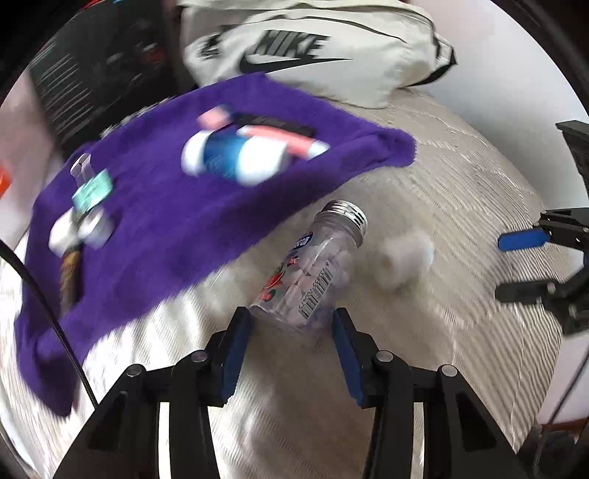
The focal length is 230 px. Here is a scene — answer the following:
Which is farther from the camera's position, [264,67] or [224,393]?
[264,67]

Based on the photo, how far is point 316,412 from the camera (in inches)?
4.04

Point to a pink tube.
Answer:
(290,142)

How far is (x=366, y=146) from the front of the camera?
0.506 feet

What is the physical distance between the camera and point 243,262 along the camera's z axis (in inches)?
5.70

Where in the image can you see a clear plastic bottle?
[313,265]

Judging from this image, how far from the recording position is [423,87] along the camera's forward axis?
35.4 centimetres

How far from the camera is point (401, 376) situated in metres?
0.063

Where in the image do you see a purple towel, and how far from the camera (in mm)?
(165,206), 160 mm

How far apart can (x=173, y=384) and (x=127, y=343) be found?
9.2cm

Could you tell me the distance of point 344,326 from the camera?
0.321 feet

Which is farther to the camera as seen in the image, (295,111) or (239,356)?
(295,111)

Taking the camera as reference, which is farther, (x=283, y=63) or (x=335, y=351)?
(x=283, y=63)

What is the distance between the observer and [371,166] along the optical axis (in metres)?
0.187

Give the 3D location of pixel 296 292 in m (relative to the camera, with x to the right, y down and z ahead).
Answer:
(0.003, 0.017, 0.105)

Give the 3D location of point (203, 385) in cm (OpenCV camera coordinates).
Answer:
(-3.0, 4.5, 6.5)

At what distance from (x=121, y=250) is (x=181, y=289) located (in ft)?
0.225

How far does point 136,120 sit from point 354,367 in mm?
305

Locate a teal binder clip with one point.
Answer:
(92, 188)

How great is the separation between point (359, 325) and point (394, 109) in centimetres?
32.5

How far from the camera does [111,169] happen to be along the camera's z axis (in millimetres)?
183
